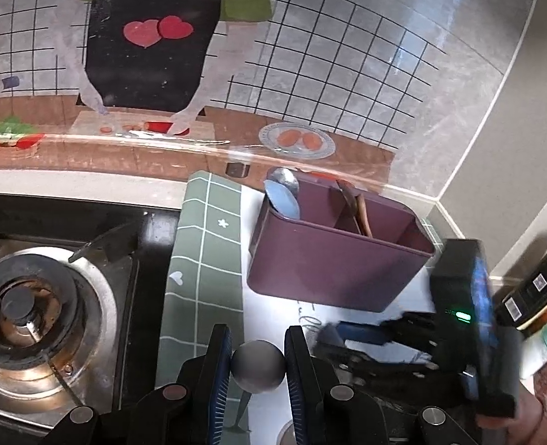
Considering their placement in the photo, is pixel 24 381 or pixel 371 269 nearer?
pixel 24 381

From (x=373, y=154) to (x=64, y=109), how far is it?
47.2cm

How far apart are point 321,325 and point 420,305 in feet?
0.562

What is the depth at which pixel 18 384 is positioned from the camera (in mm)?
160

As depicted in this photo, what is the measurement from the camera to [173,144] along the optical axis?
41.0 centimetres

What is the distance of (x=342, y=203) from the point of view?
344 millimetres

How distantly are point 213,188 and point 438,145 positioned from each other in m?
0.385

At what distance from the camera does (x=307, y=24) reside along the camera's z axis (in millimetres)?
329

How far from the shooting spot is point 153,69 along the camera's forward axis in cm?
33.8

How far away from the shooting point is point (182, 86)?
0.362 meters

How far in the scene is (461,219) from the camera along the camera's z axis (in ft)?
1.600

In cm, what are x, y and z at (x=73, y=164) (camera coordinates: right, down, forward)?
(-29.4, -9.4, 38.3)

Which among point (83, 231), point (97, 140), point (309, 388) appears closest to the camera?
point (309, 388)

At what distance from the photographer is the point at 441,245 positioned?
493 mm

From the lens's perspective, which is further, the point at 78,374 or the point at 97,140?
the point at 97,140

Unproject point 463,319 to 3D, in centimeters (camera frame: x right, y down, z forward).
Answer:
(11.0, 5.3, 14.6)

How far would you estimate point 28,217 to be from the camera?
0.963 ft

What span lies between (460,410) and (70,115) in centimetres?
53.1

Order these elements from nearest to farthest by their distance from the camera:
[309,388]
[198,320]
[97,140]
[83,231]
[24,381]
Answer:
[309,388] → [24,381] → [198,320] → [83,231] → [97,140]

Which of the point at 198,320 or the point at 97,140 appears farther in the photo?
the point at 97,140

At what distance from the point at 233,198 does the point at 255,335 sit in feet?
0.677

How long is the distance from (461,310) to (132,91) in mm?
420

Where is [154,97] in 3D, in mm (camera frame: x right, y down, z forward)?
(-154, -169, 364)
